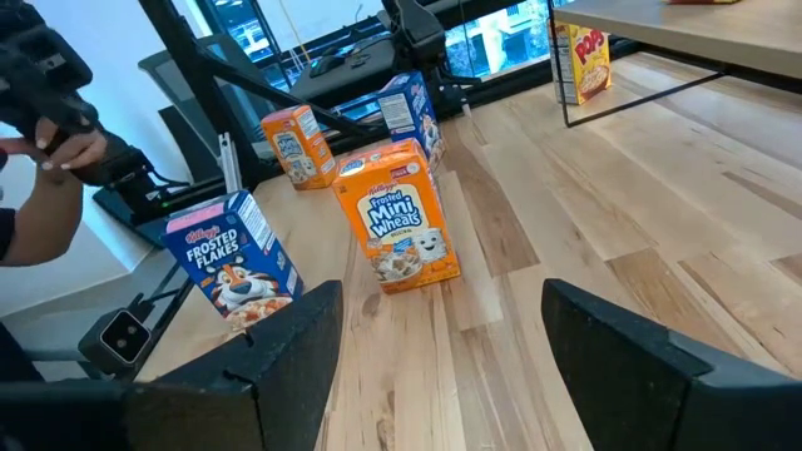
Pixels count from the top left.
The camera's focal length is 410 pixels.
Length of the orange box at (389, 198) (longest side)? 4.9 inches
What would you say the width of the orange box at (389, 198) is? 3.0 inches
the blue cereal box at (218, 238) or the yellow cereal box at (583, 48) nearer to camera The blue cereal box
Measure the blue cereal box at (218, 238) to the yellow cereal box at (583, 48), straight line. 20.0 inches
